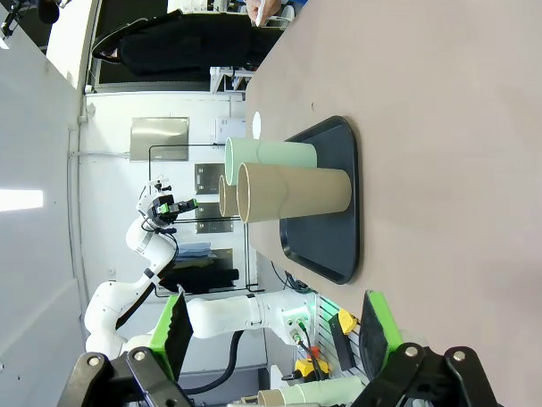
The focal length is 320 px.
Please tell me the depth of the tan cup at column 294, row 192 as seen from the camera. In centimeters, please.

Roughly 43.5 centimeters from the viewpoint.

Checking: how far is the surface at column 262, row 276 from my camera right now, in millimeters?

Estimated at 4137 millimeters.

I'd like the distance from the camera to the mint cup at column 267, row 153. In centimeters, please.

I'd say 54.6 centimeters.

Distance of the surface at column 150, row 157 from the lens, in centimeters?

Maybe 409.0 centimeters.

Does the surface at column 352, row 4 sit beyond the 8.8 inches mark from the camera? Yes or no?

Yes

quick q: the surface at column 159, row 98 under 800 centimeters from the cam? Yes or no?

Yes

